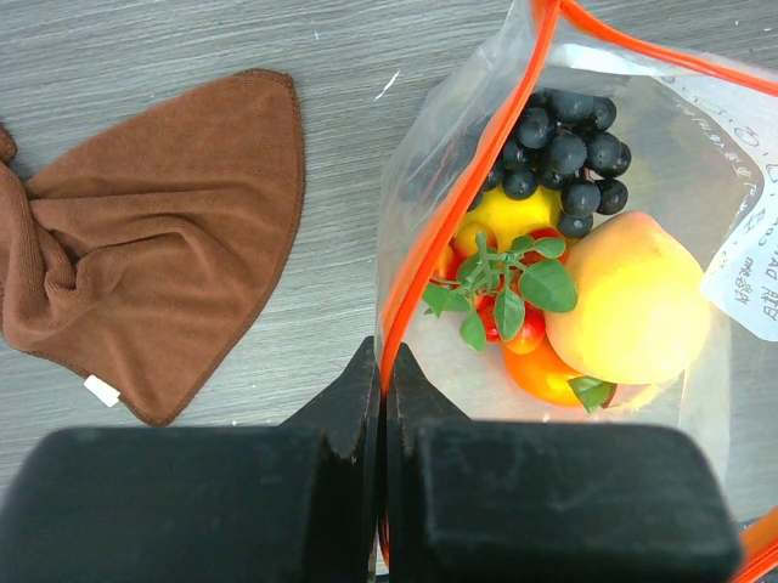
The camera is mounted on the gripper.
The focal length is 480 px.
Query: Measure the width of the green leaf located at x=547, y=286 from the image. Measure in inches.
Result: 0.9
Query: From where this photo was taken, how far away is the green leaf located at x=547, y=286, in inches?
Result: 8.9
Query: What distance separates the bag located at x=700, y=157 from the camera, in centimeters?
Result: 33.0
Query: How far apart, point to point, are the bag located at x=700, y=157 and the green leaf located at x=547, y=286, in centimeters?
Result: 20.0
